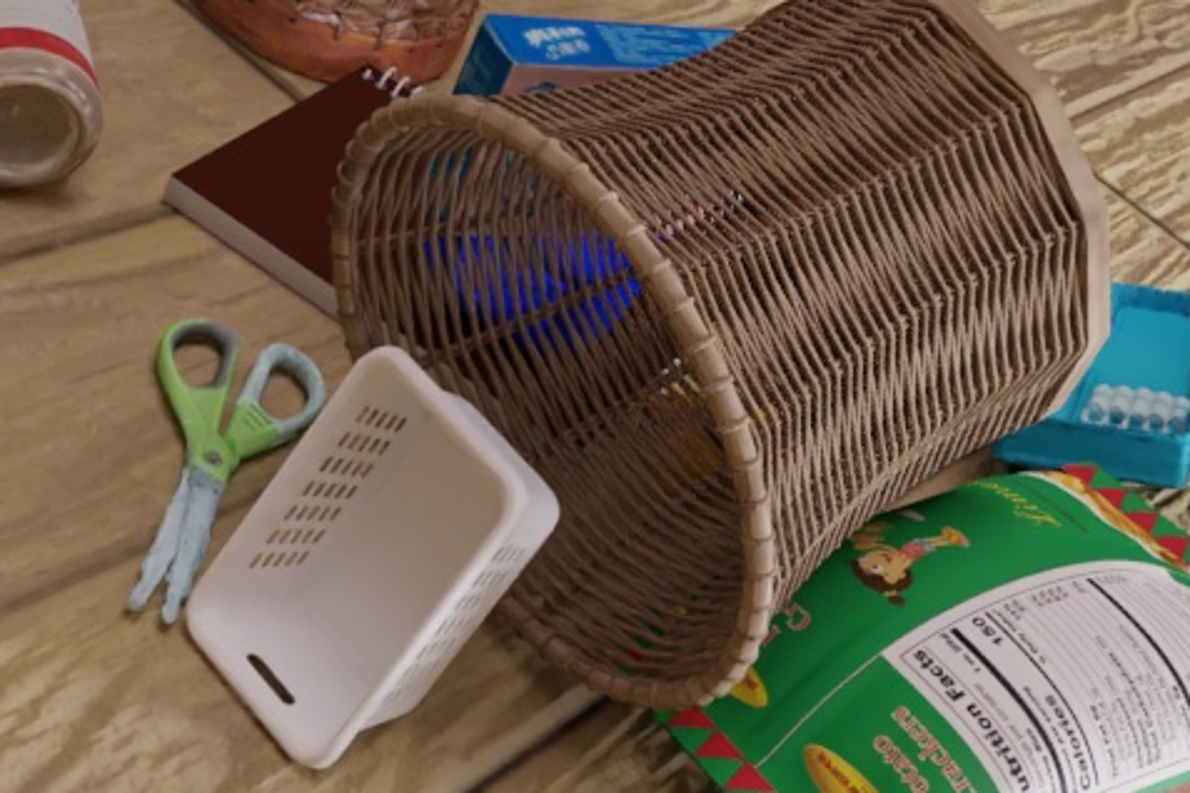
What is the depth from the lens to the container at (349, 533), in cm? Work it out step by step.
Edge pixels: (482, 415), (250, 714)
Real span parallel to the image plane ≈ 12.8 cm
Apparent span = √((482 − 250)² + (714 − 415)²) = 378 px
Focal length ≈ 2290 px
Depth = focal length × real span / apparent span = 2290 × 12.8 / 378 = 77.5 cm
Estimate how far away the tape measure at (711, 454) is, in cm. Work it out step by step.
Edge pixels: (631, 449), (760, 449)
Real span parallel to the image plane ≈ 5.5 cm
Apparent span = 760 − 631 = 129 px
Depth = focal length × real span / apparent span = 2290 × 5.5 / 129 = 97.6 cm
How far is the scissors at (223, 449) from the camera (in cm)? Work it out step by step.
Edge pixels: (304, 352), (128, 611)
Real span parallel to the image plane ≈ 11.6 cm
Apparent span = √((304 − 128)² + (611 − 352)²) = 313 px
Depth = focal length × real span / apparent span = 2290 × 11.6 / 313 = 84.9 cm
